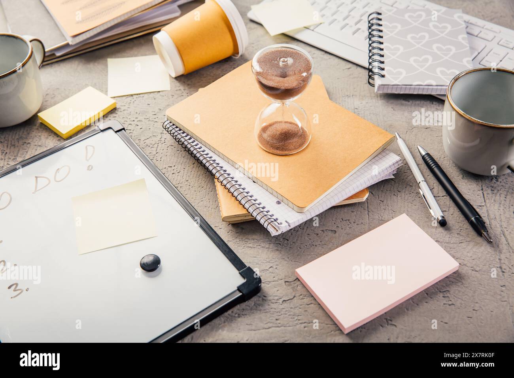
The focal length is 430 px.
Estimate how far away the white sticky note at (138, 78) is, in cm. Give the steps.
Edge pixels: (107, 80), (169, 76)
Physical span across the line of sight ≈ 13.6 cm
Apparent span = √((169 − 107)² + (80 − 76)²) = 62 px
Distance = focal length × physical span / apparent span = 430 × 13.6 / 62 = 94.3 cm
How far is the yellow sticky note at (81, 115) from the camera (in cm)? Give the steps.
Edge pixels: (48, 128), (107, 96)
Physical span across the line of sight ≈ 13.3 cm
Apparent span = √((107 − 48)² + (128 − 96)²) = 67 px
Distance = focal length × physical span / apparent span = 430 × 13.3 / 67 = 85.4 cm
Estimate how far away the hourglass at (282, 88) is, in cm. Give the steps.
Edge pixels: (281, 44), (281, 154)
Physical span across the line of sight ≈ 17.5 cm
Apparent span = 154 − 44 = 110 px
Distance = focal length × physical span / apparent span = 430 × 17.5 / 110 = 68.4 cm
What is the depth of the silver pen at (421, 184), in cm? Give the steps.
Edge pixels: (396, 132), (443, 227)
Physical span across the line of sight ≈ 17.2 cm
Apparent span = √((443 − 396)² + (227 − 132)²) = 106 px
Distance = focal length × physical span / apparent span = 430 × 17.2 / 106 = 69.8 cm
